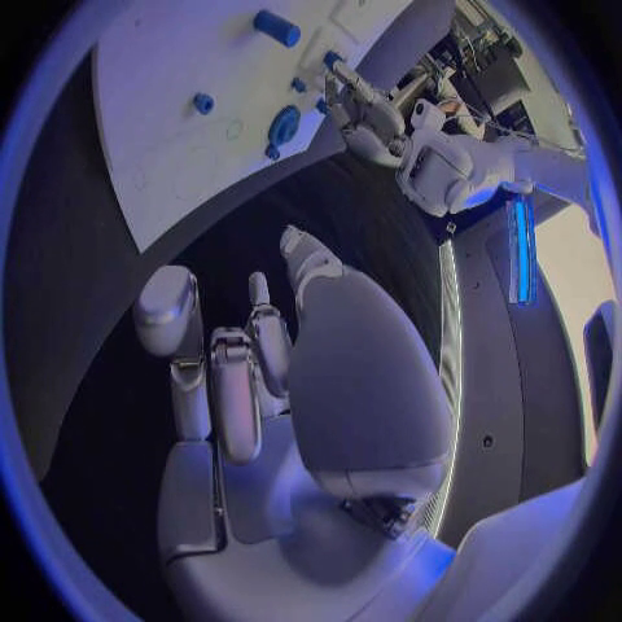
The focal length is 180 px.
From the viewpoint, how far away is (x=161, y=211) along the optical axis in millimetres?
148

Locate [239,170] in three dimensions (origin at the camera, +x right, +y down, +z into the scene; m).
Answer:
(-0.103, -0.174, 0.226)

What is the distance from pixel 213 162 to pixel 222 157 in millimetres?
14

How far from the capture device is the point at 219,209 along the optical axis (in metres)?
0.28

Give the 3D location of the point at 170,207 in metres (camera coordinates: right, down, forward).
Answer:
(-0.161, -0.098, 0.158)

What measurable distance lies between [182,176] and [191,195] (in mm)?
36

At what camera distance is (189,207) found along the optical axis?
191 mm

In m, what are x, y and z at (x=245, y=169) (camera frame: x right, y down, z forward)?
(-0.097, -0.184, 0.238)

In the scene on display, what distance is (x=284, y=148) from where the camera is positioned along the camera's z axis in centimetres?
28.0

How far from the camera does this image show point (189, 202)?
0.604ft

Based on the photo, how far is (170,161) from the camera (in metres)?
0.11

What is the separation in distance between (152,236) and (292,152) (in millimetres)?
303

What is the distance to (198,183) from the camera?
0.568 ft

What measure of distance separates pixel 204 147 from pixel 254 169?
0.13 metres

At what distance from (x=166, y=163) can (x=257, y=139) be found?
0.460 feet

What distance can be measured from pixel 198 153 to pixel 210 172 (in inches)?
1.59

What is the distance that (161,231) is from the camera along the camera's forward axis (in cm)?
16.8

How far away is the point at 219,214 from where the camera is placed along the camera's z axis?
0.948 ft
